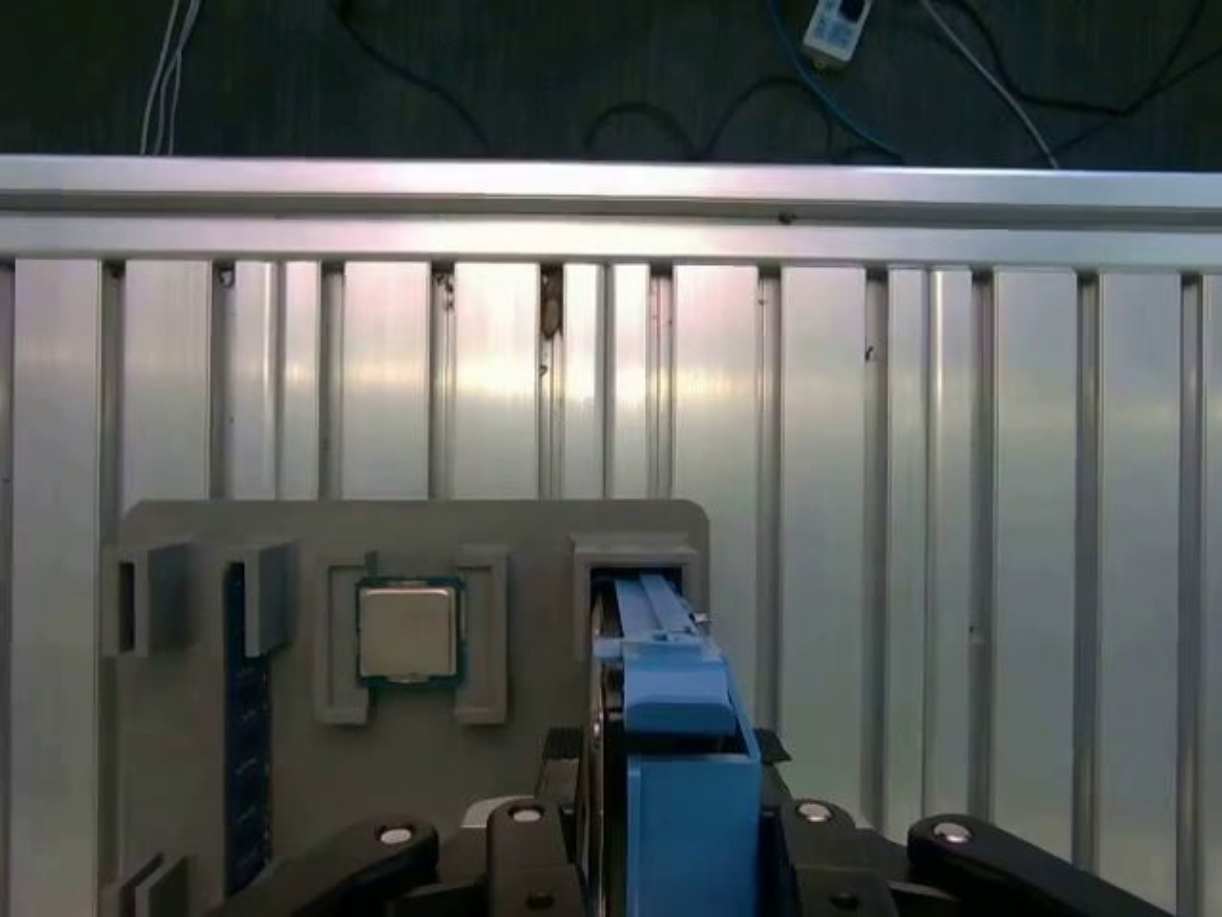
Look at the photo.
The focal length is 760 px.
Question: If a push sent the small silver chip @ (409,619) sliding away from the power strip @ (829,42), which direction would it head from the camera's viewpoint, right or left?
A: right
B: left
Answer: B

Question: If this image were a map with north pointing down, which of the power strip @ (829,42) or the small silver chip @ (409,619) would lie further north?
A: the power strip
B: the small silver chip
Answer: B

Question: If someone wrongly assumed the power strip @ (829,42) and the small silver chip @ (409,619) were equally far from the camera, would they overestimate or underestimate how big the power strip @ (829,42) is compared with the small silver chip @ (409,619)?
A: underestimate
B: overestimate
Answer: A

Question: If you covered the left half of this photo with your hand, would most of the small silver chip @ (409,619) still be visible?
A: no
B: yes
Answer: A

